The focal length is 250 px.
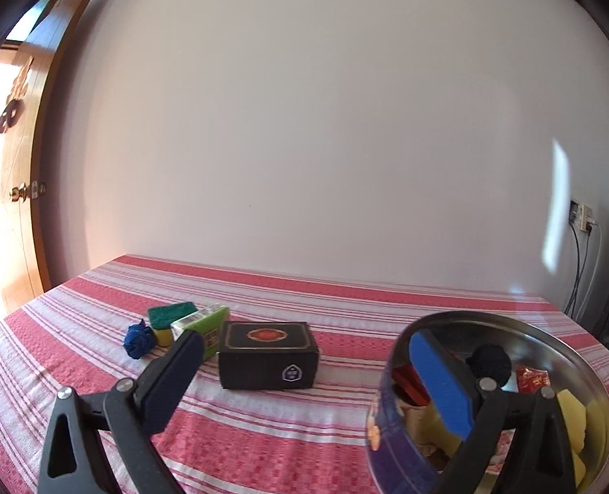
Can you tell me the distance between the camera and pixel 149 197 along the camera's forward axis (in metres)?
0.517

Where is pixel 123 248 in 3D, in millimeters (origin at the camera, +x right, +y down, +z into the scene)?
(-500, -4, 562)

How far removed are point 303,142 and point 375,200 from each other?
0.182m

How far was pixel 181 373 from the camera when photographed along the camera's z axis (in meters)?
0.078

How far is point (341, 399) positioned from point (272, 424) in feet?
0.241

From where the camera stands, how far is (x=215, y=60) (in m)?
0.418

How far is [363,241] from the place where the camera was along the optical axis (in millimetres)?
504

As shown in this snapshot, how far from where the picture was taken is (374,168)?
46.1 cm

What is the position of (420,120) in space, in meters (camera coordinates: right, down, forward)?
(0.233, -0.260, 0.423)

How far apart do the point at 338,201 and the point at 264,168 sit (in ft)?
0.532

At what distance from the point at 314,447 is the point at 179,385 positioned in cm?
14.2

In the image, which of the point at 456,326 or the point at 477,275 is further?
the point at 477,275

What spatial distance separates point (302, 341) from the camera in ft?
0.723

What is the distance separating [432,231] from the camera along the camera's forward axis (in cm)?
48.3

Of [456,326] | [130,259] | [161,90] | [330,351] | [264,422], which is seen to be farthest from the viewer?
[130,259]

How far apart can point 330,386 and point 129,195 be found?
2.047 feet

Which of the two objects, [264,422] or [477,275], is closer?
[264,422]

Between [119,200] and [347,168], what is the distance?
57.5cm

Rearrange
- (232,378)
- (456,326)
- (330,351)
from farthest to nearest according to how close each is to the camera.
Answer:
(330,351) → (456,326) → (232,378)

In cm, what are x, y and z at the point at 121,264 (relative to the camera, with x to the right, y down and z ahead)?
(-44.1, 3.6, 48.7)

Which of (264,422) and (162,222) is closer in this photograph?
(264,422)

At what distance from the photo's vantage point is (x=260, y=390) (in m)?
0.212

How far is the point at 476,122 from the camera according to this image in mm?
406
